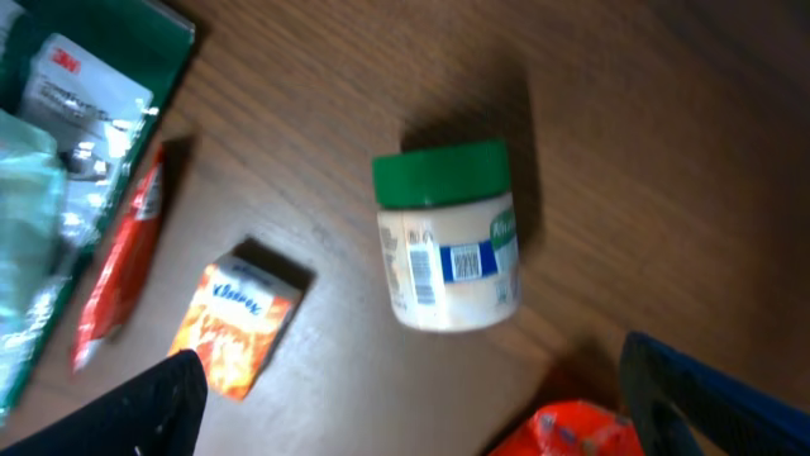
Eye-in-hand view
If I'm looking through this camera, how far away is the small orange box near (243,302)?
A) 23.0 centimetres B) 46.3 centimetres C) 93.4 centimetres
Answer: A
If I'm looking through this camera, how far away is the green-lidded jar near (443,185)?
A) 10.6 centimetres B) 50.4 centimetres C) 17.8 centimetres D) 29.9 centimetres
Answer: C
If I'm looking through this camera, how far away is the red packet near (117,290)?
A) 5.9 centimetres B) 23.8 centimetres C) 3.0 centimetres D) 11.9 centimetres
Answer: B
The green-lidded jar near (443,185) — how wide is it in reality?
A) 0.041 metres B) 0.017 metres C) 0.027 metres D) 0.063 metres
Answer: D
